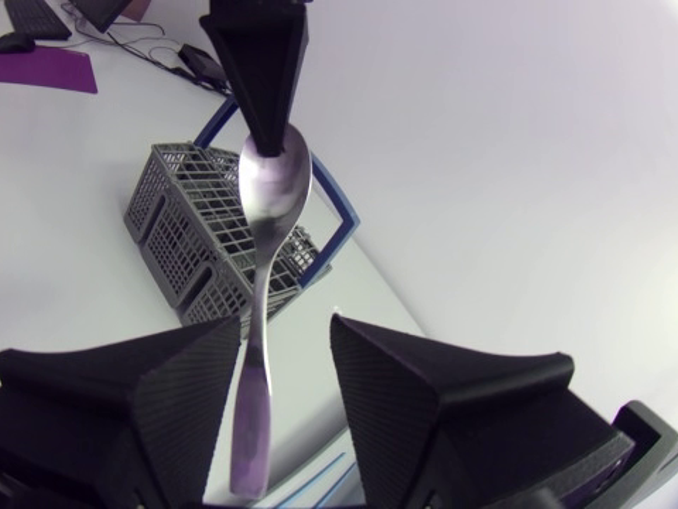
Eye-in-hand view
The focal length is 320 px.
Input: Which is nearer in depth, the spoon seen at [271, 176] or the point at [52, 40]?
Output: the spoon seen at [271, 176]
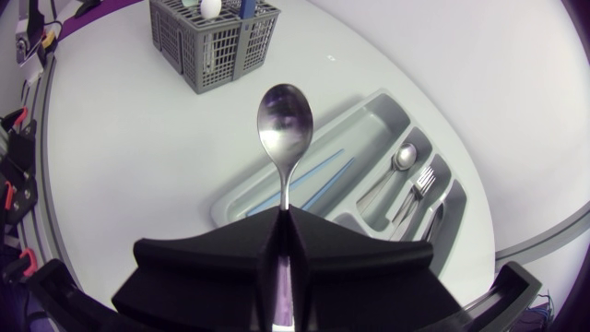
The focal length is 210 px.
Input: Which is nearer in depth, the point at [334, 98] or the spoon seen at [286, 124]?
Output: the spoon seen at [286, 124]
